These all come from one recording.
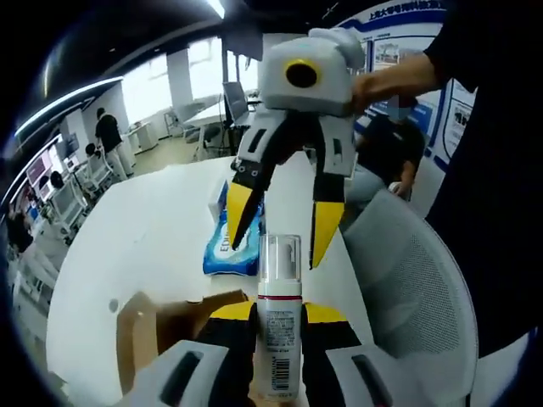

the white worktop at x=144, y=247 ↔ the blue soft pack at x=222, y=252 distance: 11.0 in.
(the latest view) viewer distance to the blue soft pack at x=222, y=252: 14.1 in.
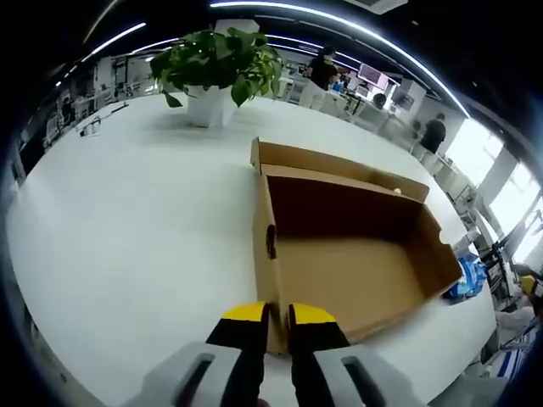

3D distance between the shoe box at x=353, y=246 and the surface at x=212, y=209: 8.3 in.
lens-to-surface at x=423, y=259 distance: 8.7 in.
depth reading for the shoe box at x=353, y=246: 9.4 in.
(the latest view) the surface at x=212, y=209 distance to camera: 9.7 in.
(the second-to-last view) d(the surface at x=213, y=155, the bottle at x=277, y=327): 98.4 in.
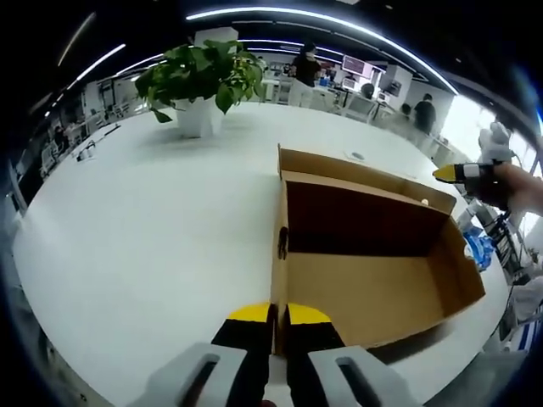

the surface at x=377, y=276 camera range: 7.6 in.
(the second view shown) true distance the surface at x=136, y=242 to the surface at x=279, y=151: 10.4 in.
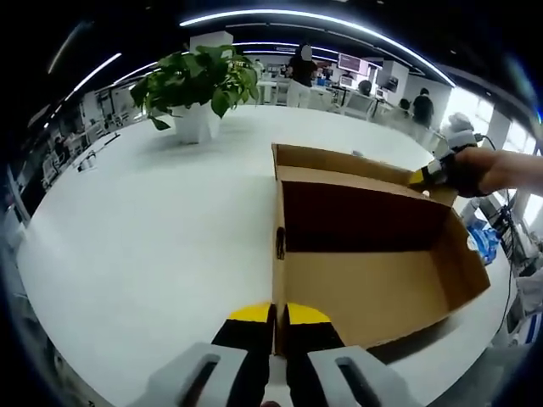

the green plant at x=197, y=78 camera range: 10.8 in.
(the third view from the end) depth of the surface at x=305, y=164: 12.1 in.
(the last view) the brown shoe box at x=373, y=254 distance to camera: 8.3 in.
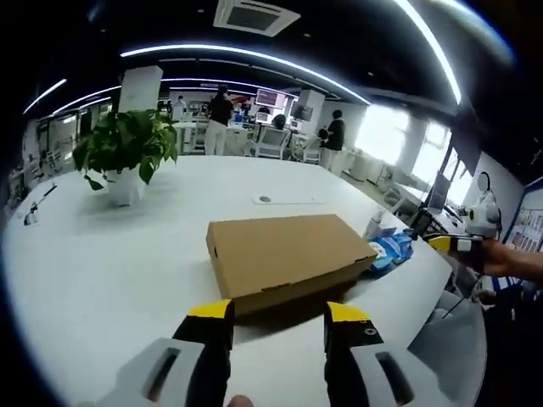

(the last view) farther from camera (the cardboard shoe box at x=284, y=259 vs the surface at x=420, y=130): The surface at x=420, y=130.
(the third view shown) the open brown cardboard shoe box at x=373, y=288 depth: 7.2 in.
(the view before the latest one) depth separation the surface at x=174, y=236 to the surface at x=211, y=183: 3.5 in.
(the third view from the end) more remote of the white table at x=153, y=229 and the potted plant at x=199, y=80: The potted plant.
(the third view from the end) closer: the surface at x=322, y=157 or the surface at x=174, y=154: The surface at x=322, y=157.
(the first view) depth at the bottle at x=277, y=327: 3.5 in.
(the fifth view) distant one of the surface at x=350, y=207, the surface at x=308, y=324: The surface at x=350, y=207.
